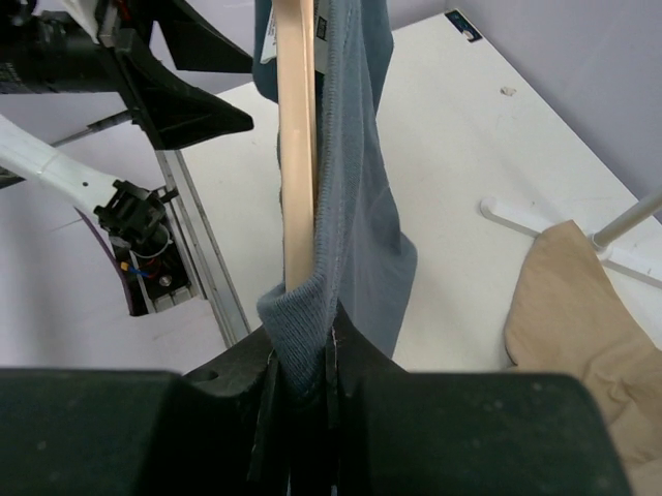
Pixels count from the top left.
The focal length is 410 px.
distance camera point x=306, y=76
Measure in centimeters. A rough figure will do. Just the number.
8
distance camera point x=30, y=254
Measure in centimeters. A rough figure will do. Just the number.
70
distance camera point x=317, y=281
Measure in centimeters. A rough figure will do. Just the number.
8
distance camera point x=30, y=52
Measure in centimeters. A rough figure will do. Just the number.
30
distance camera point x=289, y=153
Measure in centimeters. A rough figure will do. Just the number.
9
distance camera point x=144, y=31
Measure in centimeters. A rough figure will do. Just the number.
32
